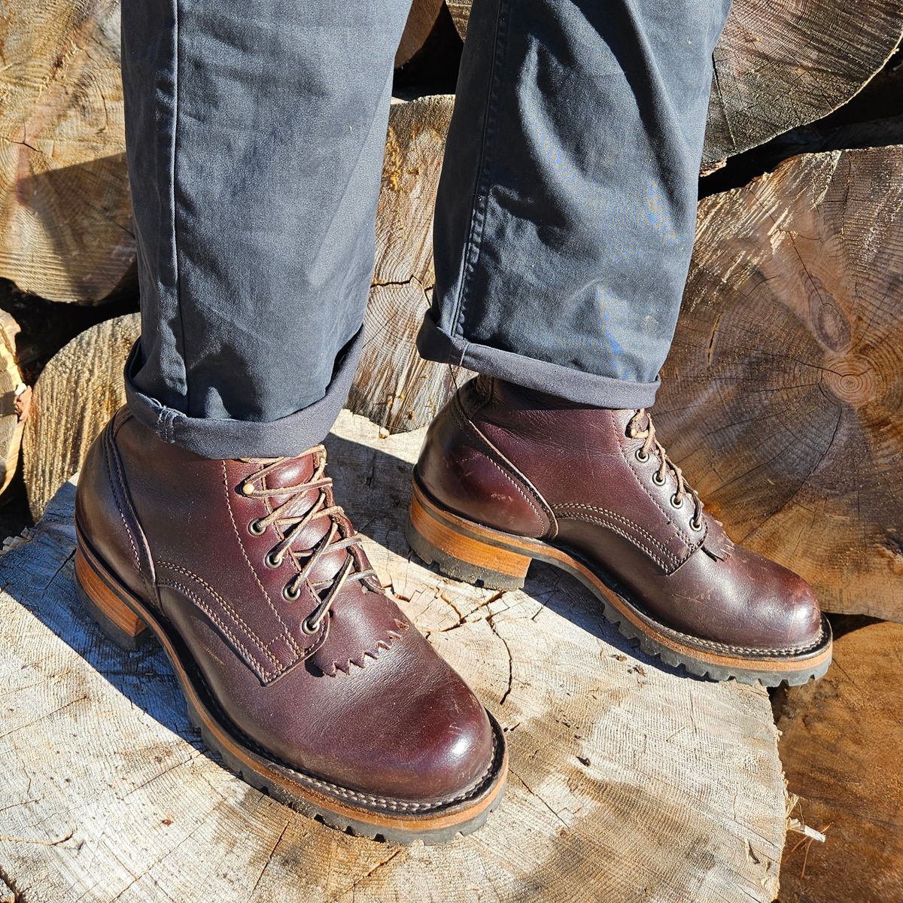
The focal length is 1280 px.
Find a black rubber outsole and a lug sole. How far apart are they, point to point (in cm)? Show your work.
Black rubber outsole: at (270, 785), depth ~ 72.9 cm
Lug sole: at (252, 755), depth ~ 73.1 cm
Gap across the image ~ 1.9 cm
Depth gap = 73.1 - 72.9 = 0.2 cm
Total distance = sqrt(gap across the image**2 + depth gap**2) = sqrt(1.9**2 + 0.2**2) = 1.9 cm
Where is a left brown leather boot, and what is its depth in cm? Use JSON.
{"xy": [281, 636], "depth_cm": 73.6}
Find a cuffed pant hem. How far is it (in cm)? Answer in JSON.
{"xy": [534, 372], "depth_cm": 79.0}
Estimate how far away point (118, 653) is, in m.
0.804
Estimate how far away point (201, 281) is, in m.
0.652
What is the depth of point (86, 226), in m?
1.076
